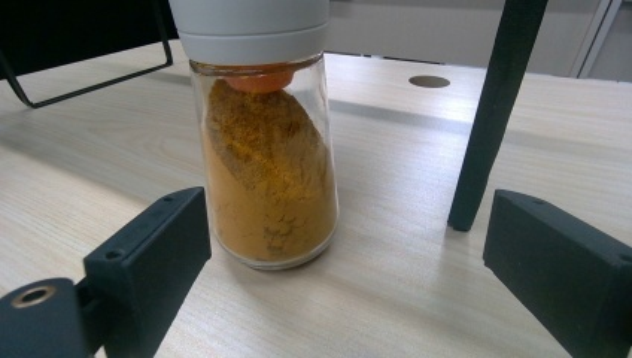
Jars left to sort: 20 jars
Prompt: Determine the distance from the white-lidded jar at pixel (264,142) to the point at (617,39).
Response: 59.3 inches

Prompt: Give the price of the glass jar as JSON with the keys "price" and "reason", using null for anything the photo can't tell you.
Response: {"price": null, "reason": "The price can't be told from the photo."}

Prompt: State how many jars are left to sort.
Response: 20 jars

Prompt: which one closer to camera, the point at (617,39) or the point at (450,284)?
Response: the point at (450,284)

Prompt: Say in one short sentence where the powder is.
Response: The yellow-brown powder is inside the clear glass jar.

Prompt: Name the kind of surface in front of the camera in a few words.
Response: A light wood-grain tabletop

Prompt: Identify the one closer to the camera: the white-lidded jar at pixel (264,142) or the point at (29,205).
Response: the white-lidded jar at pixel (264,142)

Prompt: Note to self: check how much farther the point at (433,84) is from the camera than the point at (506,118).
Response: 9.5 inches

